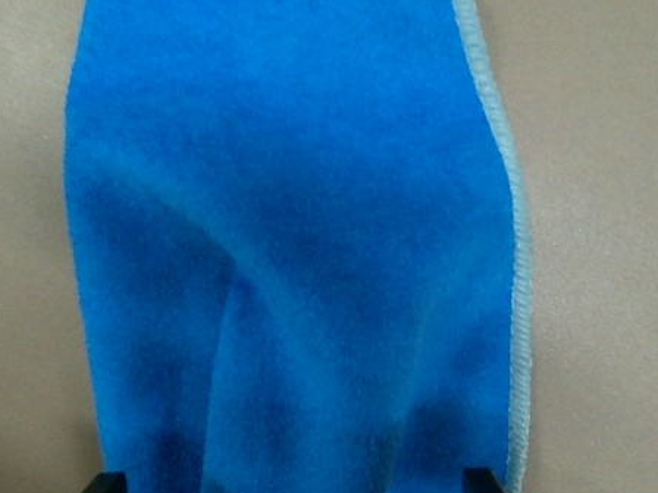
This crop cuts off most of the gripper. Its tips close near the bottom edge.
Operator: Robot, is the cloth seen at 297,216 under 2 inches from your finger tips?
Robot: No
